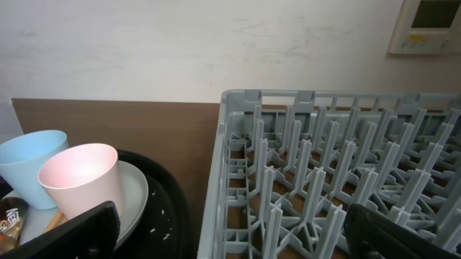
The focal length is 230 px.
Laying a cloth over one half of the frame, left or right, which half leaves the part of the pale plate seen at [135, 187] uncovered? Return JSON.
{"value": "right"}

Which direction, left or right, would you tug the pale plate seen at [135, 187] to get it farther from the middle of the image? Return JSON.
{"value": "left"}

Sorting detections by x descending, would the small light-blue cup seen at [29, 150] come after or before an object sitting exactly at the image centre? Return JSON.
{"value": "after"}

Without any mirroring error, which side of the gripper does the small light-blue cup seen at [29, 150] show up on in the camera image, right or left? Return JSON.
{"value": "left"}

